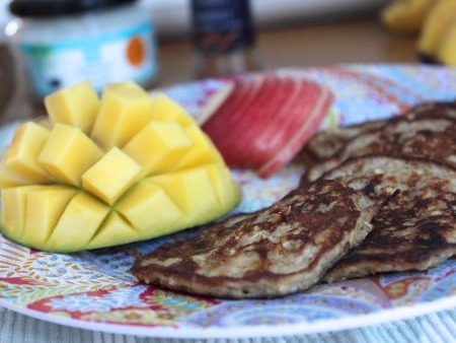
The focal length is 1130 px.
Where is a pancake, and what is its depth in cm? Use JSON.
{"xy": [272, 244], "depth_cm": 41.2}
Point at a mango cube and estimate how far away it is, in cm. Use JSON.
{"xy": [159, 146], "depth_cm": 46.5}
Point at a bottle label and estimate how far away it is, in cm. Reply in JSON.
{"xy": [91, 60], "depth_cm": 62.1}
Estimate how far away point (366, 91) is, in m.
0.582
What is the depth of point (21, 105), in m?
0.698
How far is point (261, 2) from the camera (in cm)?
77.0
